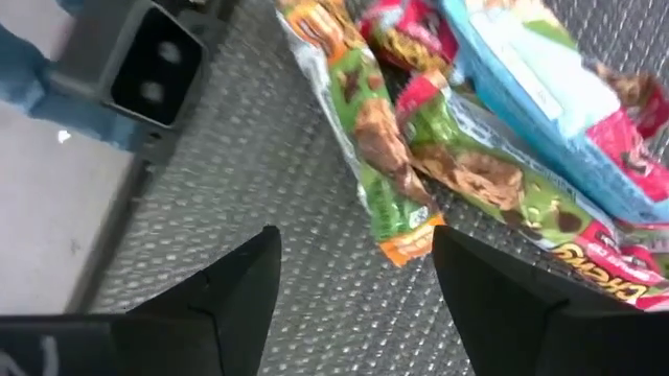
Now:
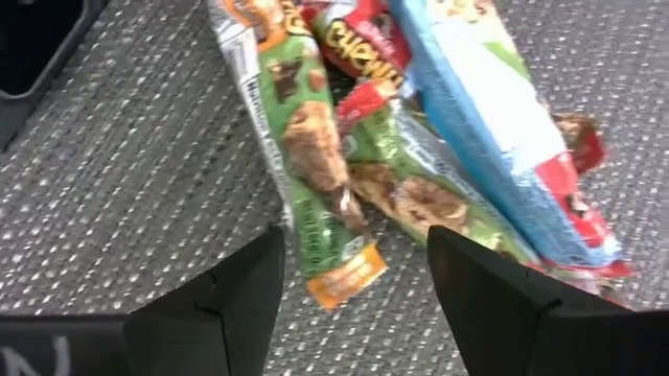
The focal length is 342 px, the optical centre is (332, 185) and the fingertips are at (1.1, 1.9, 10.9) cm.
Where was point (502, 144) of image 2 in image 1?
[549, 113]
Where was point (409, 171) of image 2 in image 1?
[464, 148]
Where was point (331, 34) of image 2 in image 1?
[387, 40]
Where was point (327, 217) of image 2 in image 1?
[393, 191]
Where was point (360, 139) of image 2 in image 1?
[418, 124]
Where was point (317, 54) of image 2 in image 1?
[373, 60]
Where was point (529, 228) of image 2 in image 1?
[590, 188]
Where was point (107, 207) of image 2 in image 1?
[232, 198]
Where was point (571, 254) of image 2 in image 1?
[638, 210]
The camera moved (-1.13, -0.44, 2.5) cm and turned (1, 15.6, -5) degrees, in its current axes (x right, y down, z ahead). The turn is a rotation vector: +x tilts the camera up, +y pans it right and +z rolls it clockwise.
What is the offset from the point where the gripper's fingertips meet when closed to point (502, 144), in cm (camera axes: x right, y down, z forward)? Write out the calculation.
Match in image 1: (549, 113)
Lens distortion: small
Without the rotation = (549, 113) rotated by (-1, -15.6, 5) degrees = (439, 141)
Shift in x = 439 − 502 = -63 px
Pixels from centre = 439 − 332 = 107 px
Depth = (focal length × move right − pixels from centre × move ahead) / shift = (342 × (-1.13) − 107 × 2.5) / (-63) = (-386.46 − 267.5) / (-63) = -653.96 / (-63) = 10.4 cm
Right of the camera = (x − centre x) × depth / focal length = (502 − 332) × 10.4 / 342 = 5.2 cm
Down from the camera = (y − centre y) × depth / focal length = (144 − 185) × 10.4 / 342 = -1.2 cm
From the fingertips = (right, down, depth) − fingertips = (5.2, -1.2, 10.4) − (1.1, 1.9, 10.9) = (4.1, -3.1, -0.5) cm
If I closed now, would that point be between the fingertips? no
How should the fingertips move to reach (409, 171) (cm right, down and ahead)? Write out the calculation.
Match in image 1: (464, 148)
Lens distortion: small
Without the rotation = (464, 148) rotated by (-1, -15.6, 5) degrees = (367, 163)
Shift in x = 367 − 409 = -42 px
Pixels from centre = 367 − 332 = 35 px
Depth = (focal length × move right − pixels from centre × move ahead) / shift = (342 × (-1.13) − 35 × 2.5) / (-42) = (-386.46 − 87.5) / (-42) = -473.96 / (-42) = 11.3 cm
Right of the camera = (x − centre x) × depth / focal length = (409 − 332) × 11.3 / 342 = 2.5 cm
Down from the camera = (y − centre y) × depth / focal length = (171 − 185) × 11.3 / 342 = -0.5 cm
From the fingertips = (right, down, depth) − fingertips = (2.5, -0.5, 11.3) − (1.1, 1.9, 10.9) = (1.4, -2.4, 0.4) cm
If I closed now, would that point be between the fingertips? no
